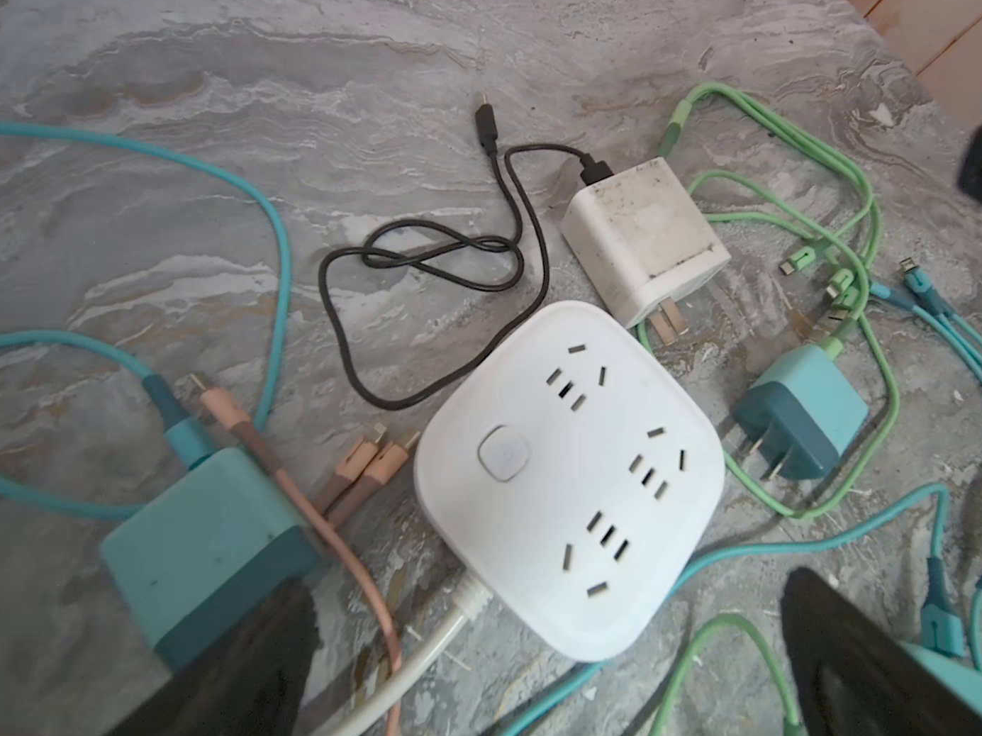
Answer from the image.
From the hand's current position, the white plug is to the right.
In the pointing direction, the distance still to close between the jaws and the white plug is 5.2 in.
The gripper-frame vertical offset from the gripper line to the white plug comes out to 0.9 in up.
